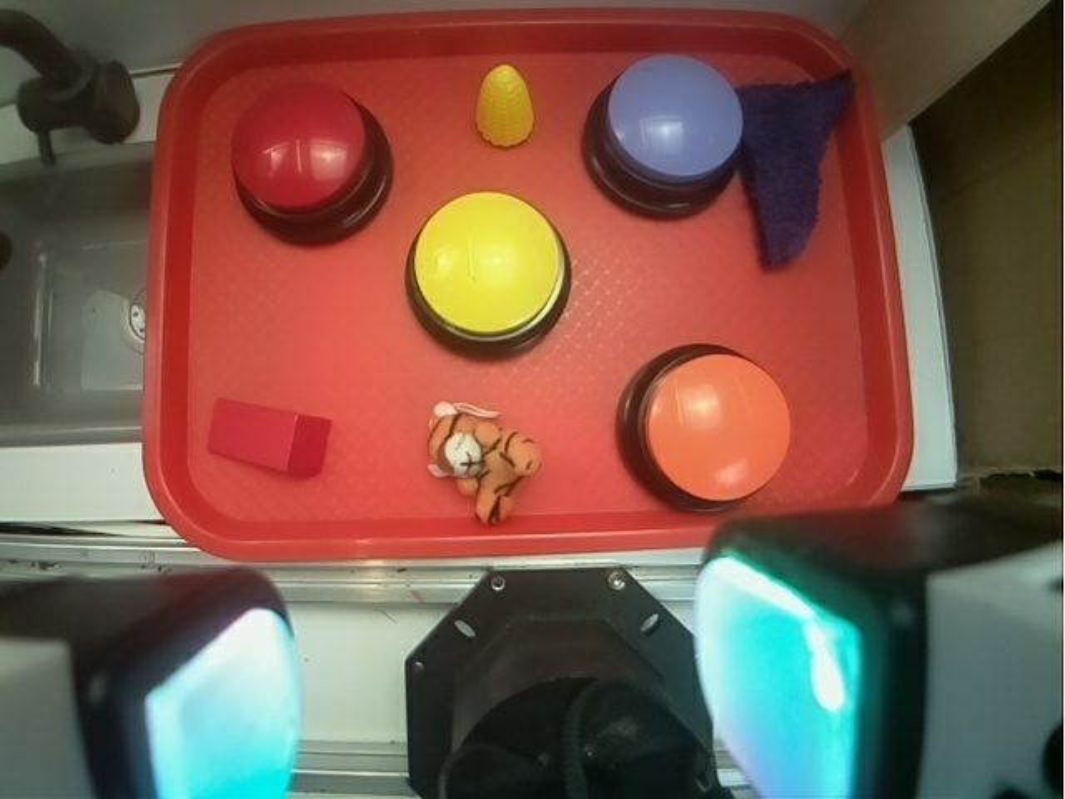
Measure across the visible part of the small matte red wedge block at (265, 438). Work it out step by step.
Actual span ≈ 6.1 cm
Endpoints: (212, 427), (324, 451)
Span in pixels = √((324 − 212)² + (451 − 427)²) = 115 px
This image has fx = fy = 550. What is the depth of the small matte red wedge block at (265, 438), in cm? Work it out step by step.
Depth = focal length × actual span / span in pixels = 550 × 6.1 / 115 = 29.2 cm
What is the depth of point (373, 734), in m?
0.285
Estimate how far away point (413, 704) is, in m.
0.261
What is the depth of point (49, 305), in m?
0.308
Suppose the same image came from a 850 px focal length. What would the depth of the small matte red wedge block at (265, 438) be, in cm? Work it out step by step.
Depth = focal length × actual span / span in pixels = 850 × 6.1 / 115 = 45.1 cm
